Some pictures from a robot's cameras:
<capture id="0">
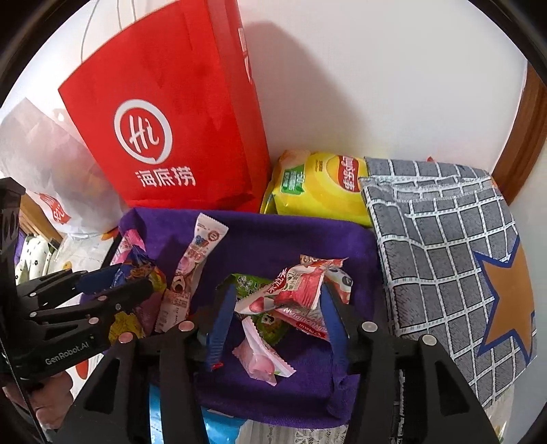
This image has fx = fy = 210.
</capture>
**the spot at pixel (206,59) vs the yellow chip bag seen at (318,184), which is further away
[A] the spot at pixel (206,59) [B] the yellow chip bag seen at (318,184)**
[B]

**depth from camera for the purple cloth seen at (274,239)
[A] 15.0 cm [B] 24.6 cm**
[B]

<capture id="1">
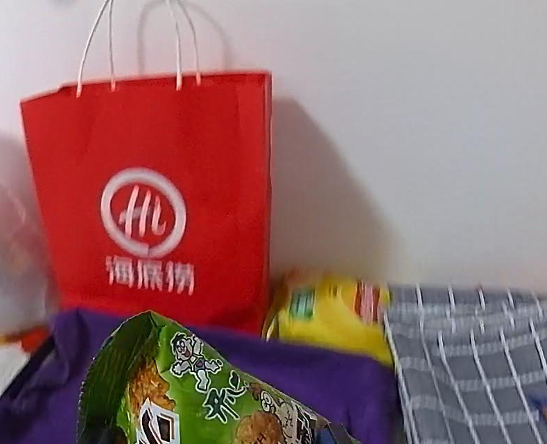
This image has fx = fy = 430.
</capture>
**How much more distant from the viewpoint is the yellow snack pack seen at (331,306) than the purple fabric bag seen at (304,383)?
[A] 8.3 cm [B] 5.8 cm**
[B]

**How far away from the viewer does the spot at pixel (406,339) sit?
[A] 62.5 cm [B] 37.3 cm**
[B]

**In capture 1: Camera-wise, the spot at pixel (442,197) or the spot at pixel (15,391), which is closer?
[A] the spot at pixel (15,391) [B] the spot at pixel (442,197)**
[A]

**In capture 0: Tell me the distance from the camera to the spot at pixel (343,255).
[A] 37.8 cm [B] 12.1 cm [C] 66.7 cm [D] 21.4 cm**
[D]

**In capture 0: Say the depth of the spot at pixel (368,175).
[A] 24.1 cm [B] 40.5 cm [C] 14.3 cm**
[A]

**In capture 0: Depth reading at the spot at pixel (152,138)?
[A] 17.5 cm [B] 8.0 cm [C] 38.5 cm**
[A]

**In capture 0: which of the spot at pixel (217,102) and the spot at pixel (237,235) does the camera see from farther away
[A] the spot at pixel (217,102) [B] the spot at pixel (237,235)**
[B]

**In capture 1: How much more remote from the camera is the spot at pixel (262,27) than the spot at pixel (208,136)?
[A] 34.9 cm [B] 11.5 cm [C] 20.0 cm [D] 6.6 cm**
[D]

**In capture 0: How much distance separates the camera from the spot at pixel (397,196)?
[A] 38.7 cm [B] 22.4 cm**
[B]

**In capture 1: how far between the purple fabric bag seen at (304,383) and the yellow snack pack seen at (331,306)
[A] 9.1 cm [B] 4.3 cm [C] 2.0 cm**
[A]

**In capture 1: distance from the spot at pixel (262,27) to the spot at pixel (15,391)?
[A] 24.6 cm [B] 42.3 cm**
[B]

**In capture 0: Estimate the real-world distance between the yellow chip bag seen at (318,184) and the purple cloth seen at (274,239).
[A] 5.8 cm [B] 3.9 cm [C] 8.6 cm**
[C]

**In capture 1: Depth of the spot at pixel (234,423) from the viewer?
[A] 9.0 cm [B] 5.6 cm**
[A]

